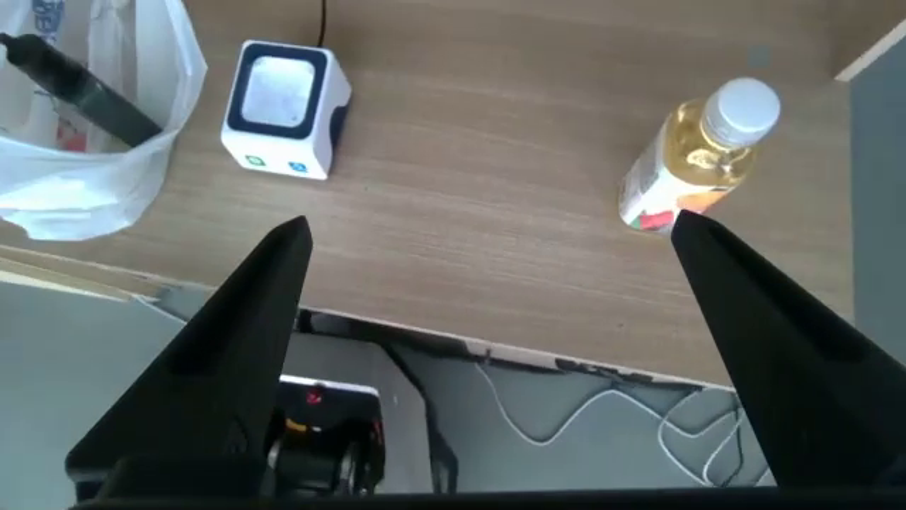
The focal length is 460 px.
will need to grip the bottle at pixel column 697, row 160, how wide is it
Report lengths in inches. 2.6 in.
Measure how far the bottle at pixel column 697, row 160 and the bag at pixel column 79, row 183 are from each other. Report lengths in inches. 20.0 in.
